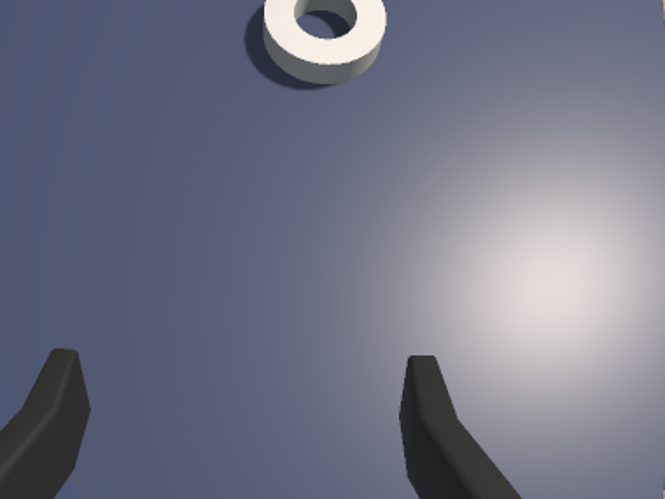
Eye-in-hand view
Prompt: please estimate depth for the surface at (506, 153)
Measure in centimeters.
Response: That's 37.4 centimeters.

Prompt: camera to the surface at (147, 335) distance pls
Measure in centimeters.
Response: Looks like 32.6 centimeters.

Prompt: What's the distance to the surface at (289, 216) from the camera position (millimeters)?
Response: 350 millimeters from the camera.

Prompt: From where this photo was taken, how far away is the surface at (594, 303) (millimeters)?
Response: 354 millimeters or so.

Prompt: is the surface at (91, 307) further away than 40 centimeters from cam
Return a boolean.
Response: false

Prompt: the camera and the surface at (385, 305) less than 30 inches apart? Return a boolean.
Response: true

